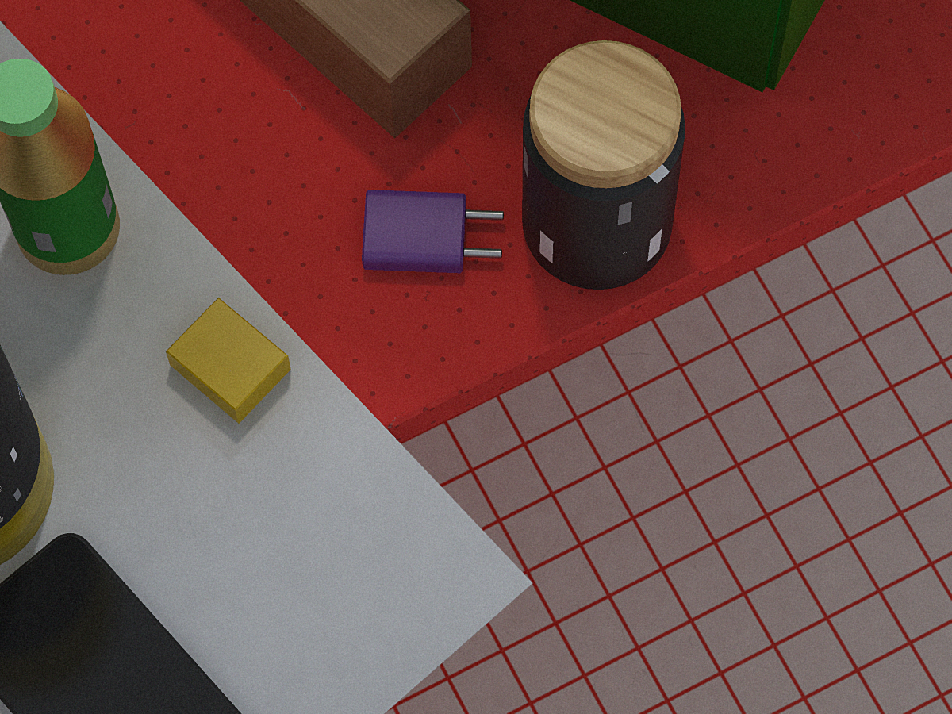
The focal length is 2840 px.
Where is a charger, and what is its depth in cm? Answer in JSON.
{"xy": [420, 232], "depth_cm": 129.9}
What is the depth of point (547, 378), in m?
2.027
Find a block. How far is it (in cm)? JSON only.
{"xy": [228, 360], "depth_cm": 127.4}
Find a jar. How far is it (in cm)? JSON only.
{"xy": [601, 164], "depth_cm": 118.8}
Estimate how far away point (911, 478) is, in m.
1.997
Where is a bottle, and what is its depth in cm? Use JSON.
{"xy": [52, 174], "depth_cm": 121.4}
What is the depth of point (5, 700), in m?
1.232
